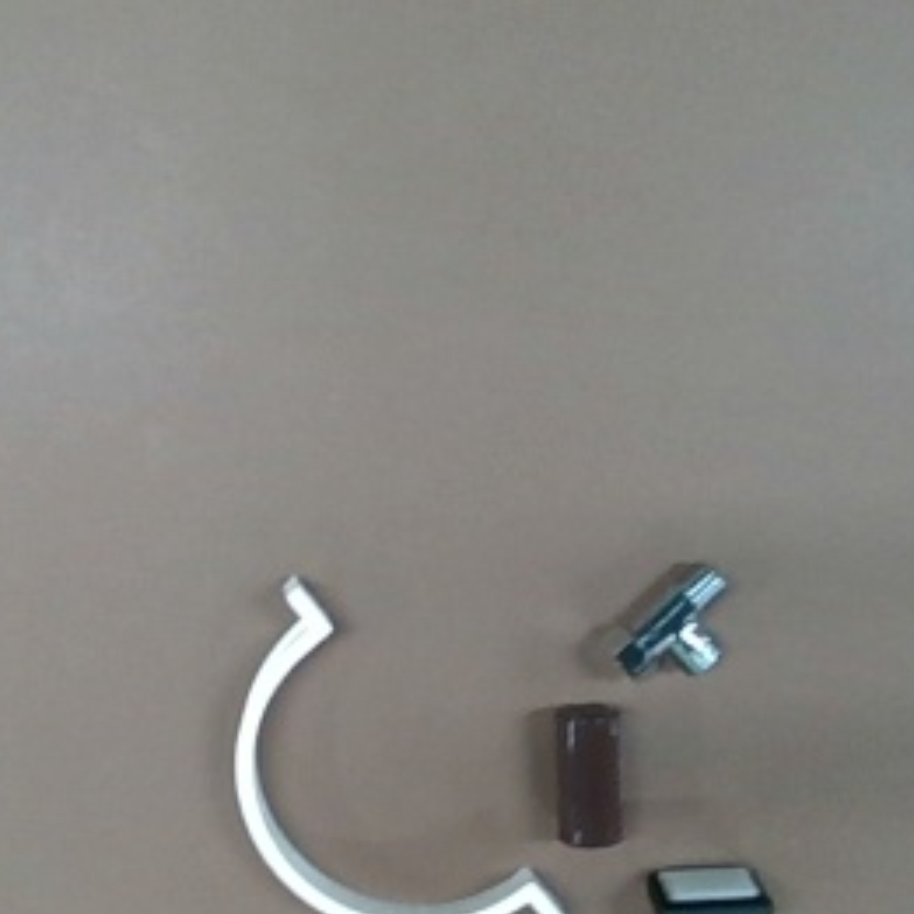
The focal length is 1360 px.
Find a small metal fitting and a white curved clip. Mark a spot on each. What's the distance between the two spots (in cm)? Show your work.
Small metal fitting: pixel (667, 635), depth ≈ 59.6 cm
White curved clip: pixel (520, 894), depth ≈ 61.9 cm
Gap across the image ≈ 13.3 cm
Depth gap = 61.9 − 59.6 = 2.3 cm
Distance = √(gap across the image² + depth gap²) = √(13.3² + 2.3²) = 13.5 cm
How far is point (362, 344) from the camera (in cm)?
59.8
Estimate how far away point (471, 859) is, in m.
0.639
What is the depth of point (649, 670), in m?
0.617
